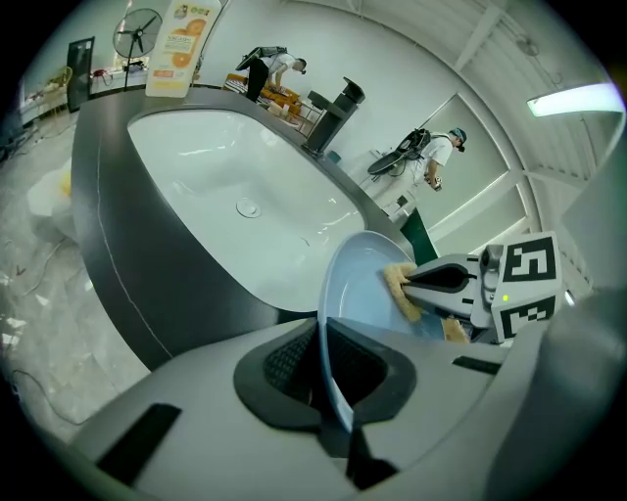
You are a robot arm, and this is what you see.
1. Along the optical axis, what's the offset from the blue plate @ (360, 285) to the spot at pixel (282, 207)?
approx. 18.3 centimeters
2. What's the camera depth reading for the spot at pixel (267, 145)?
approx. 31.0 centimeters
3. In three-dimensional space, how far apart are the spot at pixel (282, 207) and the spot at pixel (358, 187)?
approx. 21.0 centimeters
4. For this image, determine the depth of the spot at pixel (358, 187).
approx. 38.0 centimeters
5. As seen in the photo, which lies farther from the camera: the spot at pixel (352, 148) or the spot at pixel (194, 314)?
the spot at pixel (352, 148)
